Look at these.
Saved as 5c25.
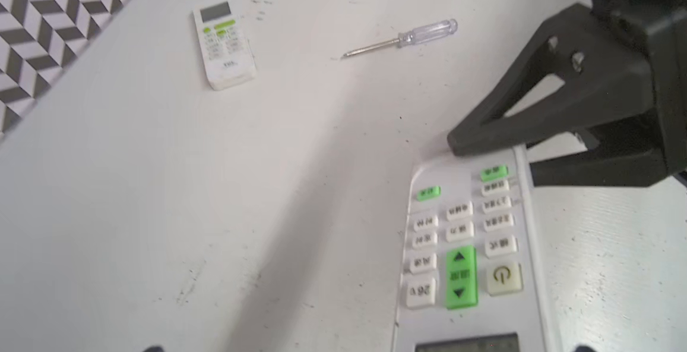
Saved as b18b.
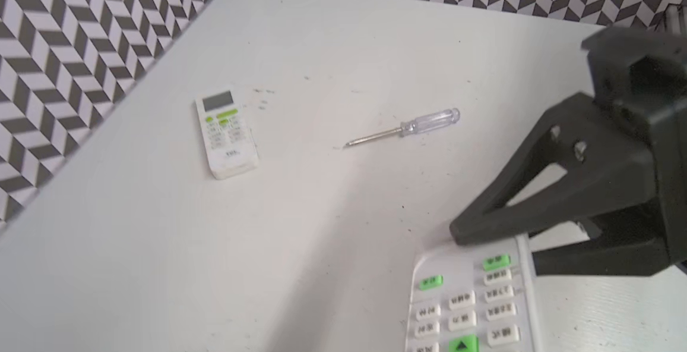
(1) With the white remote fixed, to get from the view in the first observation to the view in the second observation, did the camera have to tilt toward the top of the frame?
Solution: yes
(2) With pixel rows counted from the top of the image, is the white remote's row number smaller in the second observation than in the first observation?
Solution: no
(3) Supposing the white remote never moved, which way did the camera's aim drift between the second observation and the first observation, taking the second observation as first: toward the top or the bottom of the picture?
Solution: the bottom
